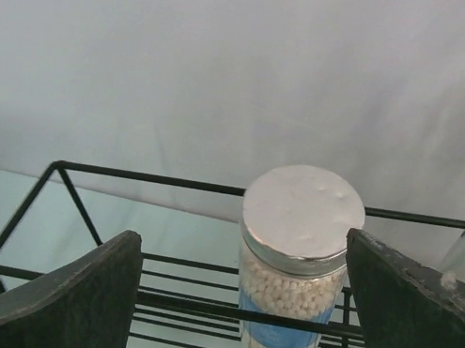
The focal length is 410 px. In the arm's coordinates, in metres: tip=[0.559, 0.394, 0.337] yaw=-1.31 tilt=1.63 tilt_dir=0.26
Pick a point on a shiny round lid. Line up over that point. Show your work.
Shiny round lid: at (303, 209)
Going straight down, the gripper lands at: (248, 321)
Error right in the image ≈ 0.026 m
Error up in the image ≈ 0.033 m
Image right, in the arm's axes = (cos(yaw), sin(yaw)) = (cos(-1.31), sin(-1.31)) = (0.258, -0.966)
Image up, in the arm's axes = (-sin(yaw), cos(yaw)) = (0.966, 0.258)
Move = error right * image right + error up * image up = 0.026 * (0.258, -0.966) + 0.033 * (0.966, 0.258) = (0.039, -0.017) m
Target = tip + move = (0.559, 0.394) + (0.039, -0.017) = (0.598, 0.377) m
Distance to move = sqrt(0.039^2 + (-0.017)^2) = 0.043 m
Lined up to begin with (within 0.02 m)? 0.043 >= 0.02, so no
